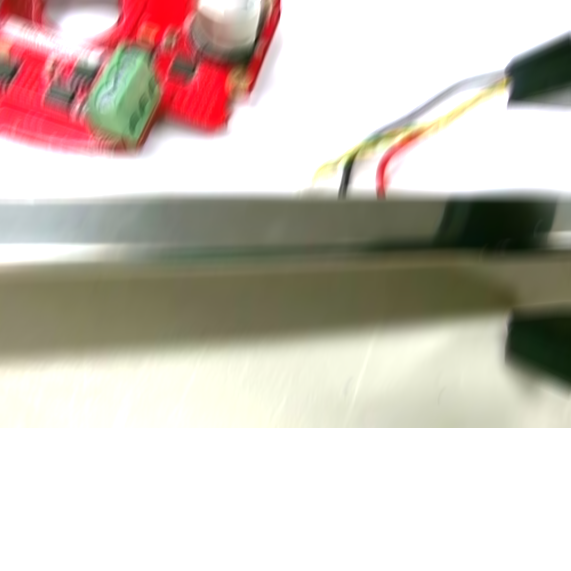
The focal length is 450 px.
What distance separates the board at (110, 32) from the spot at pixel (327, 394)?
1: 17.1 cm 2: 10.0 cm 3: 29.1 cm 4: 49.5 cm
2: 10.0 cm
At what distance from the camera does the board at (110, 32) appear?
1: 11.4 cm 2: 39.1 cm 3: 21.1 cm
1: 11.4 cm
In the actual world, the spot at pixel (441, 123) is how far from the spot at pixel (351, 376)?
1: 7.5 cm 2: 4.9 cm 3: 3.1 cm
1: 7.5 cm
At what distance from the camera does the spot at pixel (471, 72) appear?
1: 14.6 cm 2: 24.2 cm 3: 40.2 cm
1: 14.6 cm
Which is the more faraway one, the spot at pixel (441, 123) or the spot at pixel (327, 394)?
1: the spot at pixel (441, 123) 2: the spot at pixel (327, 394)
1: the spot at pixel (441, 123)
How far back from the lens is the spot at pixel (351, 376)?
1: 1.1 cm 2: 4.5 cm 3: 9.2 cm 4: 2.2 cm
3: 9.2 cm
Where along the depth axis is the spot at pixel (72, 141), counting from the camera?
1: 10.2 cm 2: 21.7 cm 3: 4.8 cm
1: 10.2 cm
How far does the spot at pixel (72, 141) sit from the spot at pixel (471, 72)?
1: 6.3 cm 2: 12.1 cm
2: 12.1 cm
